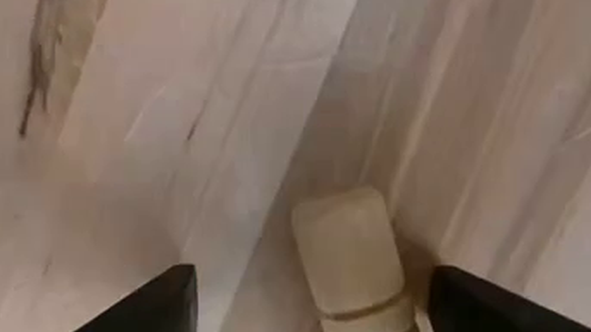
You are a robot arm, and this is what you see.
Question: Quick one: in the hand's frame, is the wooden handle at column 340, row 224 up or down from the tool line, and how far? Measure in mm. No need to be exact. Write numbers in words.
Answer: fifteen millimetres up

